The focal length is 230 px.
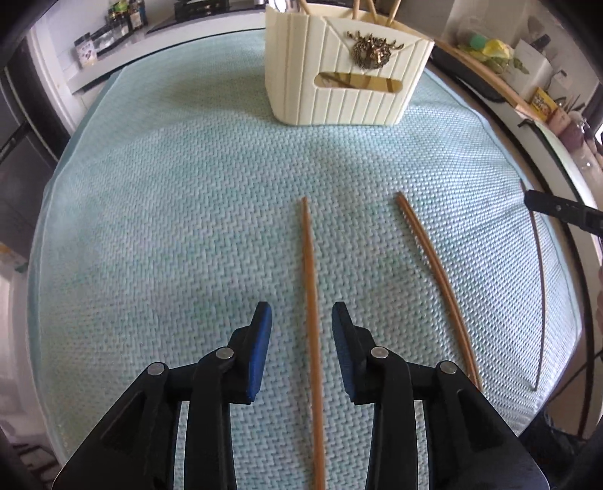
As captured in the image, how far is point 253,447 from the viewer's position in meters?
0.109

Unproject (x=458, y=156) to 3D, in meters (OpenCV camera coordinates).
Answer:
(0.210, -0.123, 0.237)

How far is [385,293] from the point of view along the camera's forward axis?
15.8 cm

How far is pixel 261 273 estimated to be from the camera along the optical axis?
6.24 inches

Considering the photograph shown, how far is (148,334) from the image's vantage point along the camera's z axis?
13.3 centimetres

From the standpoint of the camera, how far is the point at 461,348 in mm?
141

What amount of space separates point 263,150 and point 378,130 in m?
0.138

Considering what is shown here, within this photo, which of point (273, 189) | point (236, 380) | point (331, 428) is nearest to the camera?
point (236, 380)

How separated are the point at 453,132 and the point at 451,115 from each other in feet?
0.163

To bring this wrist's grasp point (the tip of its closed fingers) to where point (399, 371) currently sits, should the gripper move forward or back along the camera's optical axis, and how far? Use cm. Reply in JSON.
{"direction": "back", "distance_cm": 6.3}

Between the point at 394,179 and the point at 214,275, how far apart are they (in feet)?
0.580

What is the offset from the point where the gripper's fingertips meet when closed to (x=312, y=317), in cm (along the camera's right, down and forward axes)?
(0.8, 1.0, 1.8)

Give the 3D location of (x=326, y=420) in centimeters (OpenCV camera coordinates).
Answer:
(1.7, 11.1, 12.1)

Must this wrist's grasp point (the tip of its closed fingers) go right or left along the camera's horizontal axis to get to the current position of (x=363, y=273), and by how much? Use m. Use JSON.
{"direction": "right", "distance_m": 0.046}

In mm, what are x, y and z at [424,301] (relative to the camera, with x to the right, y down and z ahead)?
(93, 39, 153)

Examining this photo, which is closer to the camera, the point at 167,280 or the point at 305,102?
the point at 167,280

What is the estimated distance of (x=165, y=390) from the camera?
0.195 ft

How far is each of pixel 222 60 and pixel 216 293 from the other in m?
0.403

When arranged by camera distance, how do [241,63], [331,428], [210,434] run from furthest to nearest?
[241,63] → [331,428] → [210,434]

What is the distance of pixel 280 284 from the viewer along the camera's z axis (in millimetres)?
156

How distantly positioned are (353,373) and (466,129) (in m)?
0.409

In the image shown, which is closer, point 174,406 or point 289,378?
point 174,406

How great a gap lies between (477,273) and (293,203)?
0.183m

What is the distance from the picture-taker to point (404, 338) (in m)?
0.145

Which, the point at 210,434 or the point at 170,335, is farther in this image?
the point at 170,335

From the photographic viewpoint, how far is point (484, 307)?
0.159m

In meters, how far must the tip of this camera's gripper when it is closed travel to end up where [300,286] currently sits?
0.028
